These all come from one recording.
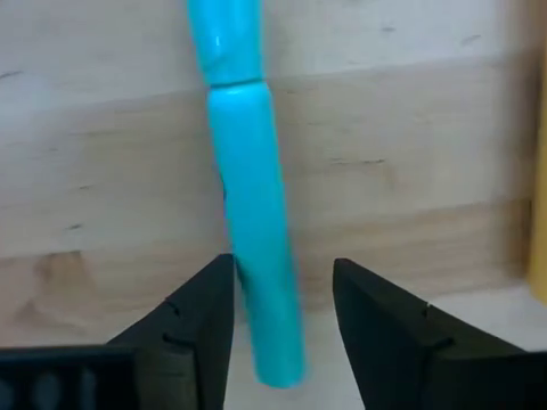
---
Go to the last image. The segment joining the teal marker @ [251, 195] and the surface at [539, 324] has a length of 115 mm.
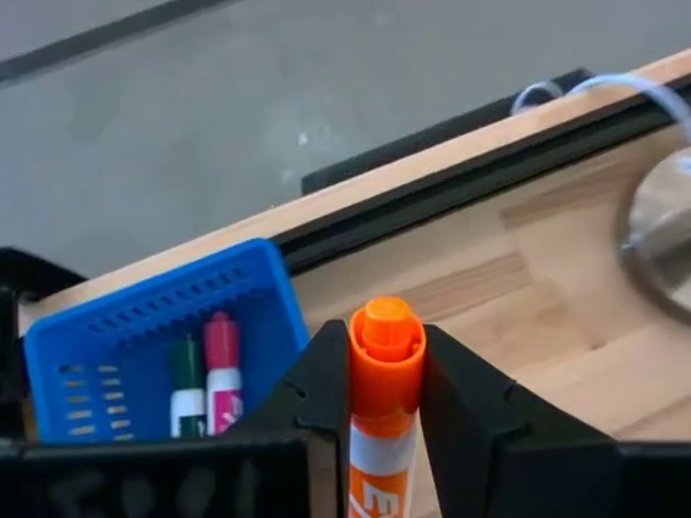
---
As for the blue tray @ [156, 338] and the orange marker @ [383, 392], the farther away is the blue tray.
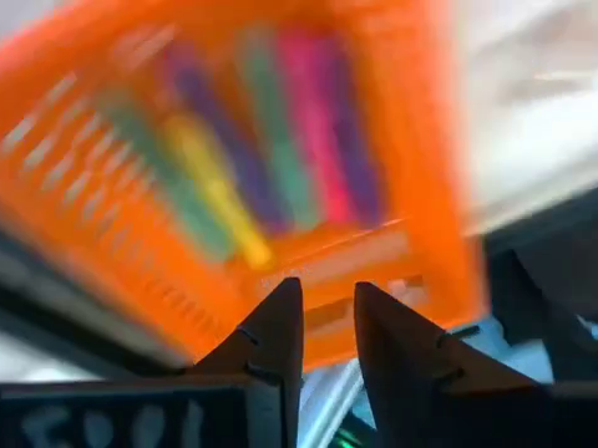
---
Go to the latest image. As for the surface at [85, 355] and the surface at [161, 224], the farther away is the surface at [85, 355].
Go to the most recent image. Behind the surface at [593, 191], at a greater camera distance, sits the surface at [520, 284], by 44 mm.
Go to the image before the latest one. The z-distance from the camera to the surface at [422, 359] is 90 mm.
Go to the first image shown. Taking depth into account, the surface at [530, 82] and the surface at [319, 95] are 56 mm apart.
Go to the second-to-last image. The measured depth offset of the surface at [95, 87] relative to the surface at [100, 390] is 1094 mm.
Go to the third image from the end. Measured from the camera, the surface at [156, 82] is 94 mm away.
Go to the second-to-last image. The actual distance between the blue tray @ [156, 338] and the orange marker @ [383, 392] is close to 181 mm.
